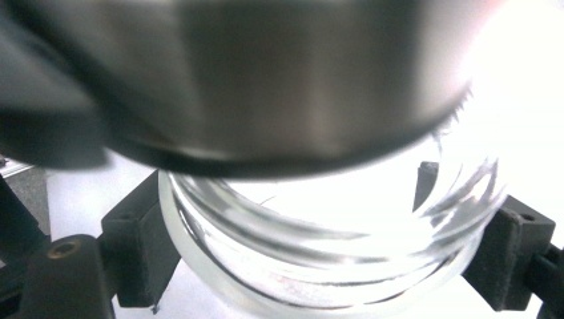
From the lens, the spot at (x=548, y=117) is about 23.9 cm away.
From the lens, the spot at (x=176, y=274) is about 17.1 cm away.
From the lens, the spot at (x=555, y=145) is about 22.0 cm away.
